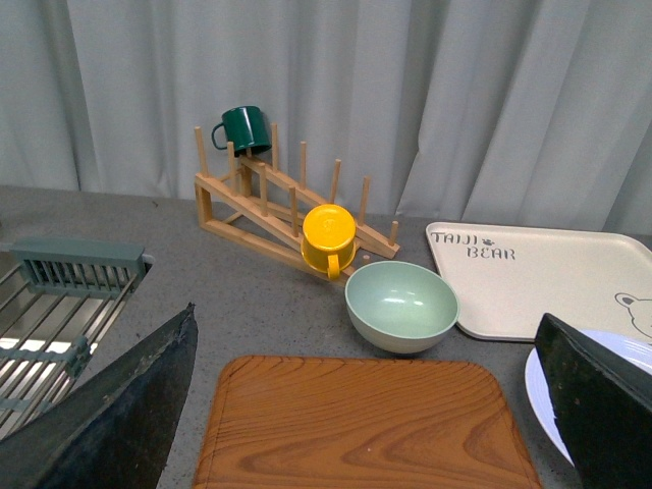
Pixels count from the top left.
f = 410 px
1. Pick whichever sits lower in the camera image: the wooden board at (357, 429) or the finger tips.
the wooden board at (357, 429)
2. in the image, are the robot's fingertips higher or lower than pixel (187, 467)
higher
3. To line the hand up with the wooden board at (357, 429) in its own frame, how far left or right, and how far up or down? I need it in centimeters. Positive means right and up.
(2.1, -27.8)
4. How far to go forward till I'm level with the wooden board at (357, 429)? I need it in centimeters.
17.3
